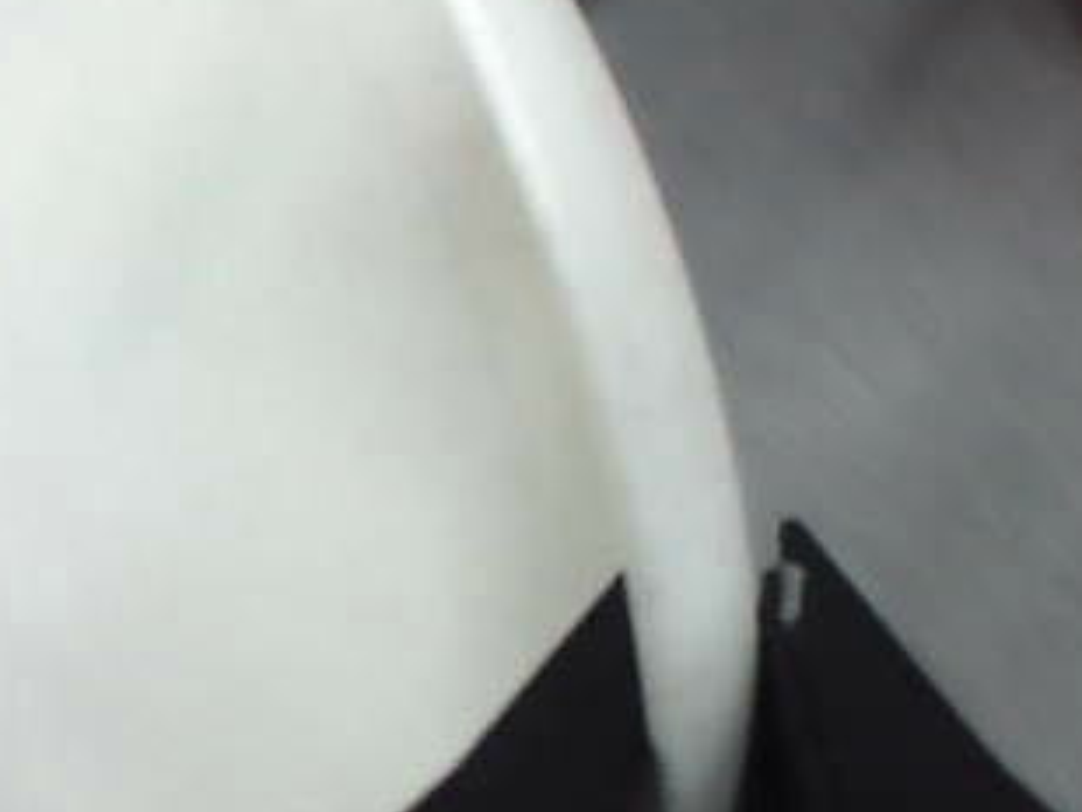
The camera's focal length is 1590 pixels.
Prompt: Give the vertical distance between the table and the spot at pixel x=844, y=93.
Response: 0.0 cm.

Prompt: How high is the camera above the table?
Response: 36.7 cm.

